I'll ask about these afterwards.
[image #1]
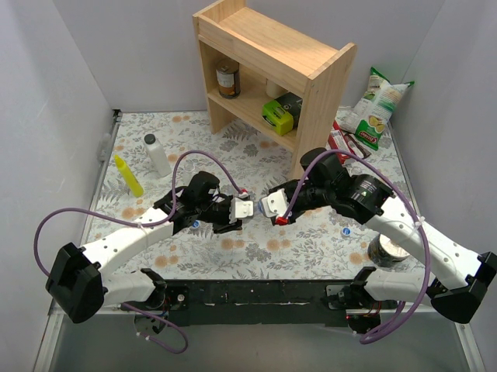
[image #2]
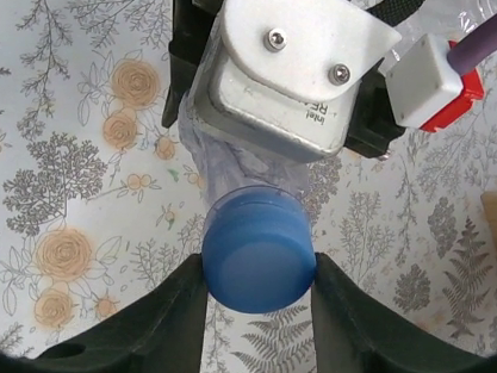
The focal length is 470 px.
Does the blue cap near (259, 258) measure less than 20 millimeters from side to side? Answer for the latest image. No
